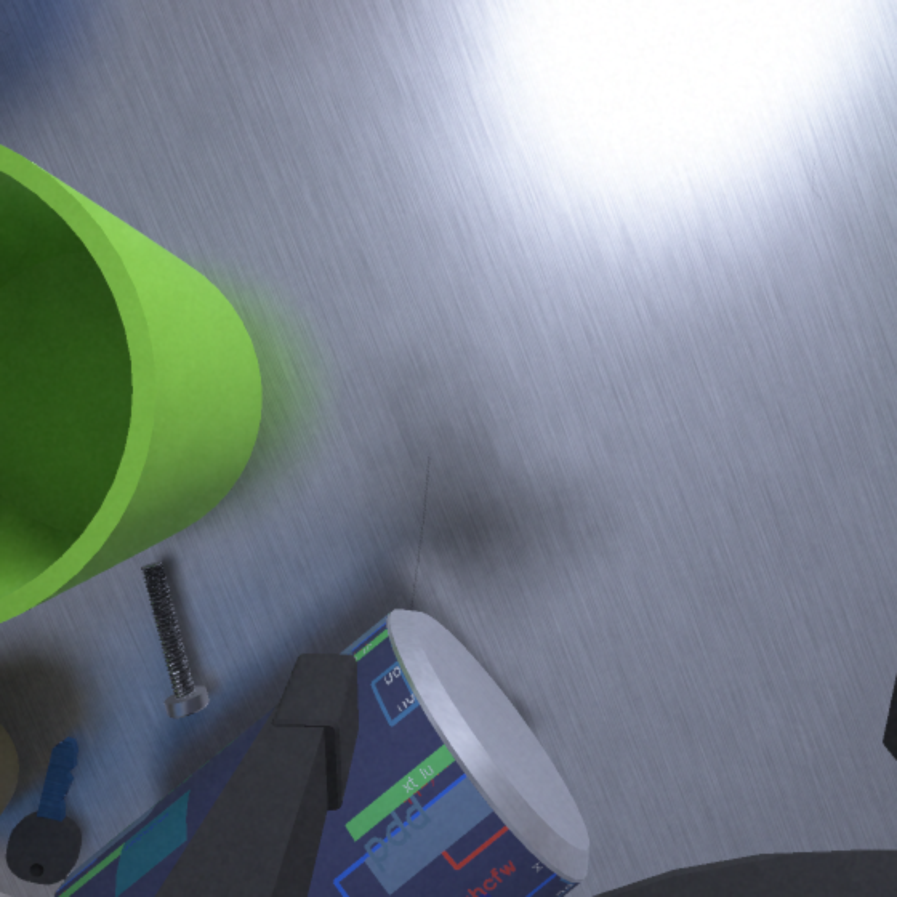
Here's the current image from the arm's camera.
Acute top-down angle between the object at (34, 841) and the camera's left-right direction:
76°
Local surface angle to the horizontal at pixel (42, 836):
0°
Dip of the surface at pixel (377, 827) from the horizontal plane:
21°
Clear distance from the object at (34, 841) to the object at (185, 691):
1.2 in
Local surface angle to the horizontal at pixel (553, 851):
50°
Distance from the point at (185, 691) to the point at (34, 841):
2.5 in
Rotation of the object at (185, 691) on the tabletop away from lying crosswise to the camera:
77°
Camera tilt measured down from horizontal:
86°
